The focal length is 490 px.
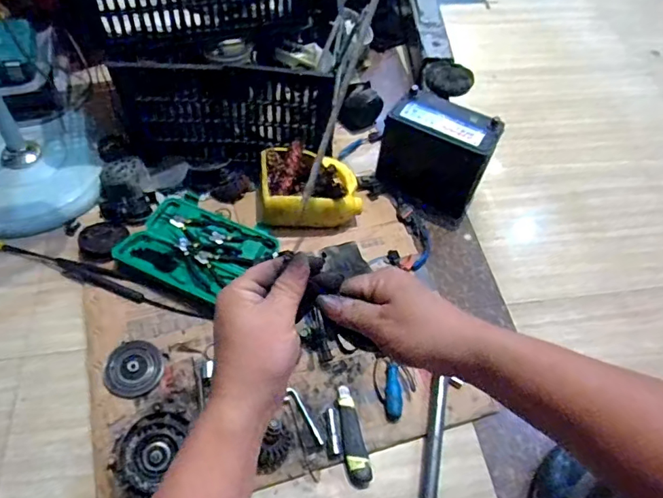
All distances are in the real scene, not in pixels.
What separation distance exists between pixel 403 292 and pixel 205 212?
2.653 ft

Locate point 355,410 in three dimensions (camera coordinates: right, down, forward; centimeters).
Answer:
(4.3, 29.0, 87.7)

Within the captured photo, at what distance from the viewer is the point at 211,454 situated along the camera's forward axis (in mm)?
311

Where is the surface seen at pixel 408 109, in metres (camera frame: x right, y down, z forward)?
(0.171, -0.310, 1.105)

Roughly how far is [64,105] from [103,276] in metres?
0.579

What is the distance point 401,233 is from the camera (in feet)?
3.710

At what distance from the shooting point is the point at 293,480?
2.642 feet

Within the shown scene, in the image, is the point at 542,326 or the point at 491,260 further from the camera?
the point at 491,260

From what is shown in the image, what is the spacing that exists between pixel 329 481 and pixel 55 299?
645 millimetres

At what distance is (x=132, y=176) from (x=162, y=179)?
67 millimetres

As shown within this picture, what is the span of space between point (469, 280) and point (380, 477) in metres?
0.463

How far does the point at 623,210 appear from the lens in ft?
4.334

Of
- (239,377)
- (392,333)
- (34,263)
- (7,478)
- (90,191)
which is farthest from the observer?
(90,191)

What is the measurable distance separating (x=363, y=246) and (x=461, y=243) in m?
0.222

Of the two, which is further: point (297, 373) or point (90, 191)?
point (90, 191)

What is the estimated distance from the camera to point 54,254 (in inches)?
40.64

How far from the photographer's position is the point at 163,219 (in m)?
1.078

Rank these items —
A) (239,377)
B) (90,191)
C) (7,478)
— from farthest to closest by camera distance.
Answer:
1. (90,191)
2. (7,478)
3. (239,377)

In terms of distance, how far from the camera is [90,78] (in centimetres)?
139.3

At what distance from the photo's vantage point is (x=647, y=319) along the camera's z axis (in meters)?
1.091

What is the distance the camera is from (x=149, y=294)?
0.974m

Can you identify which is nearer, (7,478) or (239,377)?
(239,377)

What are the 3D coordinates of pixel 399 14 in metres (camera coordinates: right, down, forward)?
(0.225, -0.775, 1.643)
